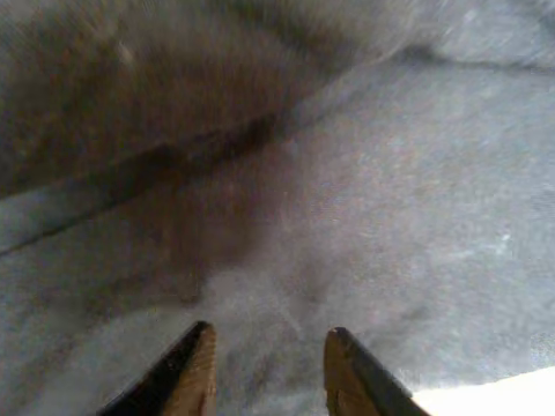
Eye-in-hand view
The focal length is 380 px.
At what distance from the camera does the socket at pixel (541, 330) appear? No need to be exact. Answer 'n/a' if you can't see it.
n/a

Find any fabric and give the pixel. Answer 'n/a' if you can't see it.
(457, 208)

